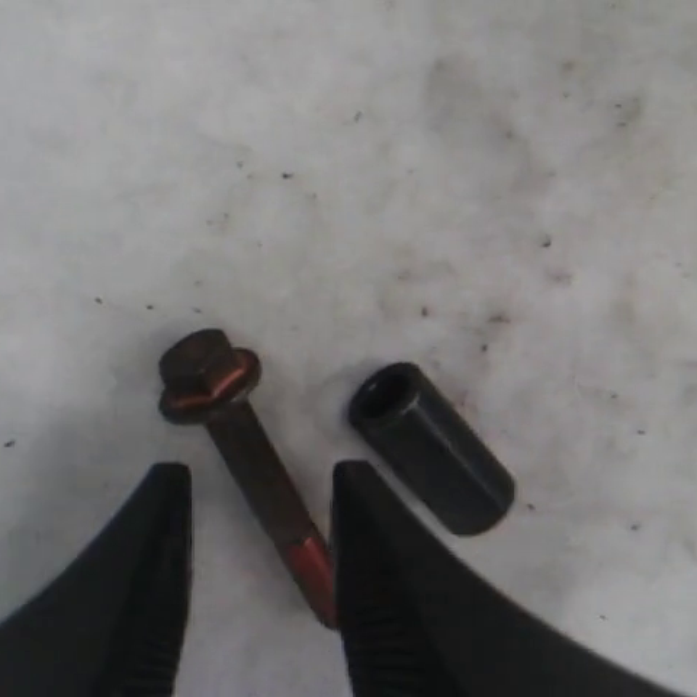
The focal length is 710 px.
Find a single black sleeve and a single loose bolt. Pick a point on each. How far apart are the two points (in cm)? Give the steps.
Single black sleeve: pixel (430, 452), depth ~ 13.5 cm
Single loose bolt: pixel (235, 421), depth ~ 13.0 cm
Gap in the image plane ~ 3.7 cm
Depth gap = 13.5 - 13.0 = 0.5 cm
Distance = sqrt(gap in the image plane**2 + depth gap**2) = sqrt(3.7**2 + 0.5**2) = 3.7 cm
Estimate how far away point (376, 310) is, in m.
0.141
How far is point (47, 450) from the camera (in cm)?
13.8
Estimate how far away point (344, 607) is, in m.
0.109
